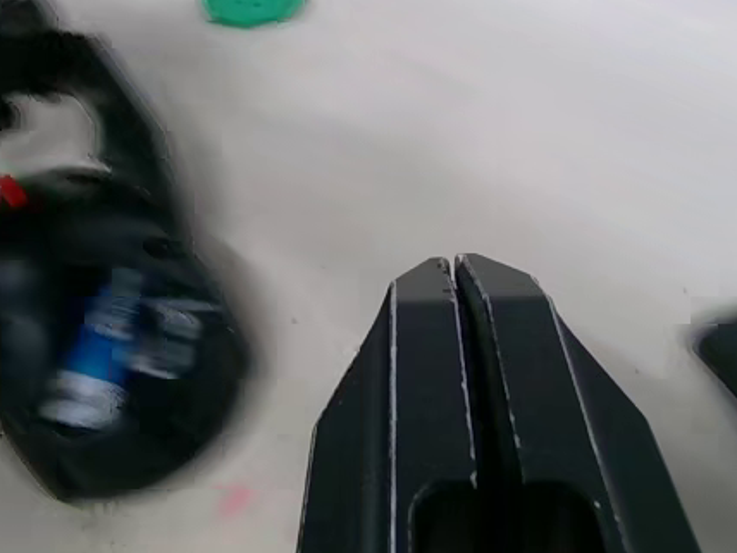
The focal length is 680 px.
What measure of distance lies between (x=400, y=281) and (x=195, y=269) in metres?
0.11

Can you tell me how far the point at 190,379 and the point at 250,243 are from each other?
0.06 meters

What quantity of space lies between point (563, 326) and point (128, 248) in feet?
0.44

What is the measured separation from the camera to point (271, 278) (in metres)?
0.20

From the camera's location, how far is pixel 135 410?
0.518ft

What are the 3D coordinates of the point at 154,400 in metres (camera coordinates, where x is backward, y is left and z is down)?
(-0.160, 0.050, 0.029)

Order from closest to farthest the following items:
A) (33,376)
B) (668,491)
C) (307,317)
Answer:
(668,491)
(33,376)
(307,317)

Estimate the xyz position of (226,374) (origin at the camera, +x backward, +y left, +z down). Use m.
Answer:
(-0.170, 0.035, 0.024)

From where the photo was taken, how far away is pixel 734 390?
17.1cm

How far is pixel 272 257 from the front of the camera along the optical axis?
210 mm

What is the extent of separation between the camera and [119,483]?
15.7 cm

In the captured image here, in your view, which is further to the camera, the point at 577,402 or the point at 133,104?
the point at 133,104

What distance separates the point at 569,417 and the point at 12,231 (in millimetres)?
166

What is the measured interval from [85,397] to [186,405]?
23 mm

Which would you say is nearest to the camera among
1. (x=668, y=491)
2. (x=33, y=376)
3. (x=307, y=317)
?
(x=668, y=491)

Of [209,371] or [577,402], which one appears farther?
[209,371]

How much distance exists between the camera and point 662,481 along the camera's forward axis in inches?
2.40

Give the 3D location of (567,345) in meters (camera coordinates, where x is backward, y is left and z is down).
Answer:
(-0.071, -0.021, 0.007)

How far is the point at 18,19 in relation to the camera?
181mm

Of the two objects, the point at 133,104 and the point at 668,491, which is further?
the point at 133,104

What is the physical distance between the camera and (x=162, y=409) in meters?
0.16

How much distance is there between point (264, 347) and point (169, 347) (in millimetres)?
32

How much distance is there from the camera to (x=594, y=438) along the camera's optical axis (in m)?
0.06
